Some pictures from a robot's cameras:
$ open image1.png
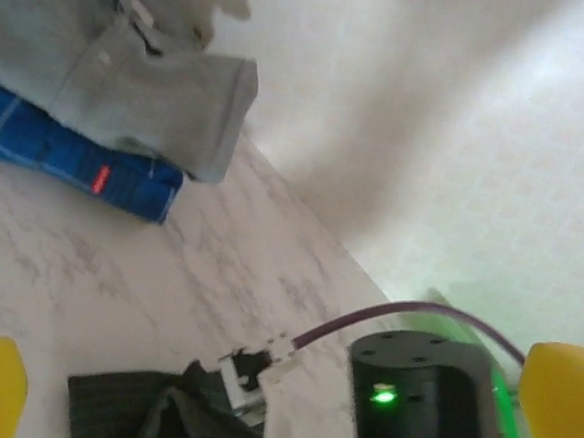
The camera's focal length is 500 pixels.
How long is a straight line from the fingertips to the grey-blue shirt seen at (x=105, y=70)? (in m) 0.391 m.
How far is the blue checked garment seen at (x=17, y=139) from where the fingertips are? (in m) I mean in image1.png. 0.395 m.
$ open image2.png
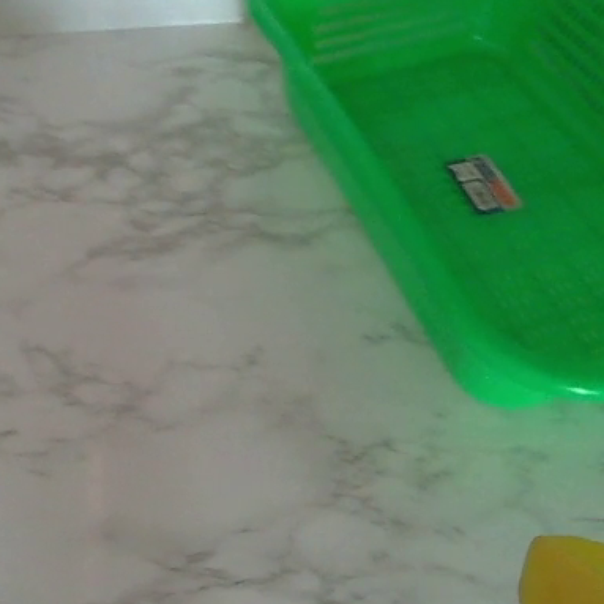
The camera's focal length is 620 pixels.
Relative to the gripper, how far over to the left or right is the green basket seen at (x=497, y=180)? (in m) Right: 0.197 m.
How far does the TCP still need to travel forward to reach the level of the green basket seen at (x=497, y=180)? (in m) 0.373 m.
